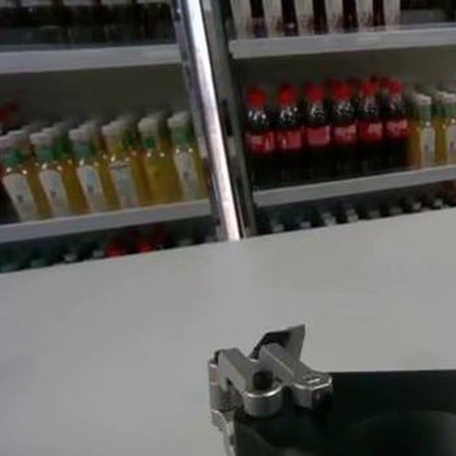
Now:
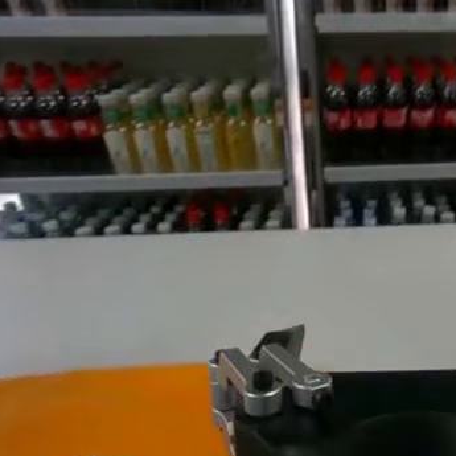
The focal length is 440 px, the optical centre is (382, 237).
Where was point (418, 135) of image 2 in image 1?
[343, 151]
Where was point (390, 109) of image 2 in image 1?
[313, 127]
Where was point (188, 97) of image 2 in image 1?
[99, 131]
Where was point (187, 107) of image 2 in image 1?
[98, 143]
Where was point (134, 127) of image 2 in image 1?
[38, 168]
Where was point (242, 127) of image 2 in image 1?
[162, 158]
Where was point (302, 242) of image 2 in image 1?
[238, 254]
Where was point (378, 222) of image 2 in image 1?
hidden
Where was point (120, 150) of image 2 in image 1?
[24, 194]
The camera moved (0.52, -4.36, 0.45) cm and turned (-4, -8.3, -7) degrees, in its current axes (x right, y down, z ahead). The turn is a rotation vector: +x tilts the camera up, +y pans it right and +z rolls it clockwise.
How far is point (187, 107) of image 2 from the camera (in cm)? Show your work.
Match in image 1: (98, 143)
Lens distortion: small
Corrected for the turn = (98, 143) rotated by (4, 8.3, 7) degrees = (191, 90)
Parallax in y = 90 - 107 = -17 px
Pixels from centre = 90 - 237 = -147 px
Depth = (focal length × move down - pixels from centre × move ahead) / parallax = (440 × (-4.36) - (-147) × 0.45) / (-17) = (-1918.4 - (-66.15)) / (-17) = -1852.25 / (-17) = 109.0 cm
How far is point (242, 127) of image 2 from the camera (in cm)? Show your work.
Match in image 1: (162, 158)
Lens distortion: small
Corrected for the turn = (162, 158) rotated by (4, 8.3, 7) degrees = (246, 110)
Parallax in y = 110 - 127 = -17 px
Pixels from centre = 110 - 237 = -127 px
Depth = (focal length × move down - pixels from centre × move ahead) / parallax = (440 × (-4.36) - (-127) × 0.45) / (-17) = (-1918.4 - (-57.15)) / (-17) = -1861.25 / (-17) = 109.5 cm
